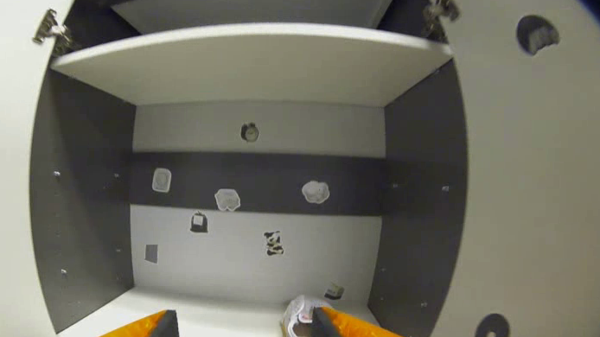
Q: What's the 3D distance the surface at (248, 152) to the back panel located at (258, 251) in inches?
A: 8.4
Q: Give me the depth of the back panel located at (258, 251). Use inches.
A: 19.5
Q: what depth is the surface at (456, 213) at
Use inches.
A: 10.4
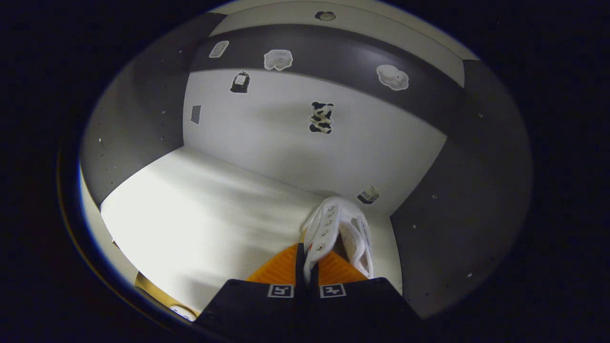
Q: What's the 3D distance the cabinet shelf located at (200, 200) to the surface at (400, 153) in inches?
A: 12.4
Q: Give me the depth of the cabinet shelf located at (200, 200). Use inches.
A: 7.3
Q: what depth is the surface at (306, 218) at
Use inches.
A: 8.7
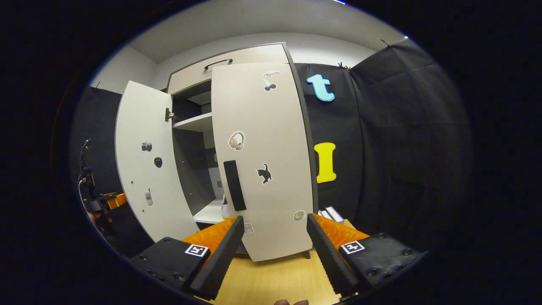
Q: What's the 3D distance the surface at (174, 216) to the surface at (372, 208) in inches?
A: 50.8
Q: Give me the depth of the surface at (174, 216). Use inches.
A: 13.7
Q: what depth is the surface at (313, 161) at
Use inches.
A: 15.7
